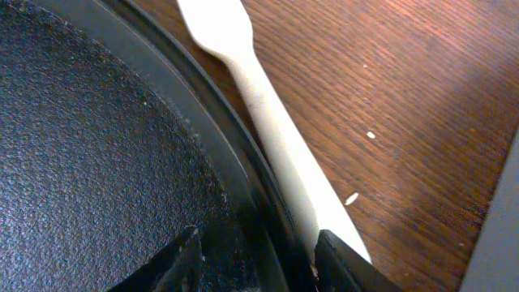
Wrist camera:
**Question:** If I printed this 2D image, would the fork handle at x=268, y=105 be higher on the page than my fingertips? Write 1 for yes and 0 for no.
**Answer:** 1

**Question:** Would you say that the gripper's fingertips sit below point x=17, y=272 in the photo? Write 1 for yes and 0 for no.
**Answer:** 0

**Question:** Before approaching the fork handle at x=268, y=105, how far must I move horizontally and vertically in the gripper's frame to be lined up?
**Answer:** right 0.4 cm / up 4.1 cm

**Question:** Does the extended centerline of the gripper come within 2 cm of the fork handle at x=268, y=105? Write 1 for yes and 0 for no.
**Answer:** 0

